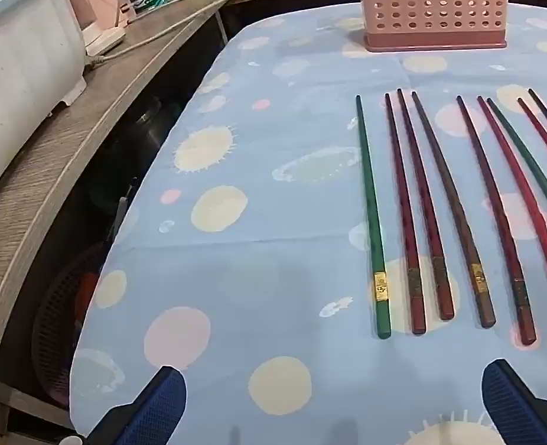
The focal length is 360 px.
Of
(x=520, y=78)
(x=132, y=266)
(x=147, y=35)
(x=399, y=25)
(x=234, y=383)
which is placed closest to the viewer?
(x=234, y=383)

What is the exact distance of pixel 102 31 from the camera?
564 mm

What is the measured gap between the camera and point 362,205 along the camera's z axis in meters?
0.250

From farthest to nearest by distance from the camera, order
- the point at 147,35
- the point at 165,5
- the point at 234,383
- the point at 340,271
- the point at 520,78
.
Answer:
1. the point at 165,5
2. the point at 147,35
3. the point at 520,78
4. the point at 340,271
5. the point at 234,383

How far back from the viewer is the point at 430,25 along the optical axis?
0.362 m

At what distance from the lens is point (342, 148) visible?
294 millimetres

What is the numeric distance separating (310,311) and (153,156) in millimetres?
514

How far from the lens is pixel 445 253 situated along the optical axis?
20.7 cm

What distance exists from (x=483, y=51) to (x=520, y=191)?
24.6 centimetres

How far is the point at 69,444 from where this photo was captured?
6.6 cm

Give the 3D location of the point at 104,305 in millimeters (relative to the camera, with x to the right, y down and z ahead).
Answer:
(-135, 61, 260)

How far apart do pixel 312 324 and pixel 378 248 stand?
64 mm

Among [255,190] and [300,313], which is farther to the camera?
[255,190]

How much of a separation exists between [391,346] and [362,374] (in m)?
0.022

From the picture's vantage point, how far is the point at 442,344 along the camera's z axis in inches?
6.77

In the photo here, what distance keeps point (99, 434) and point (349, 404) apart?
134mm

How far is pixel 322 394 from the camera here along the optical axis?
17.4cm

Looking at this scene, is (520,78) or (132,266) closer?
(132,266)

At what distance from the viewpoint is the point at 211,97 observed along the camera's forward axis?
0.422 m

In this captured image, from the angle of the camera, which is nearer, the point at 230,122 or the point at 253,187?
the point at 253,187

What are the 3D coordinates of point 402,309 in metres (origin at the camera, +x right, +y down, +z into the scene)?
(0.073, 0.049, 0.193)

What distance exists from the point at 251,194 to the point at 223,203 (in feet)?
0.078

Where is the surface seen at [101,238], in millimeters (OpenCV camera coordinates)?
(-331, 23, 643)
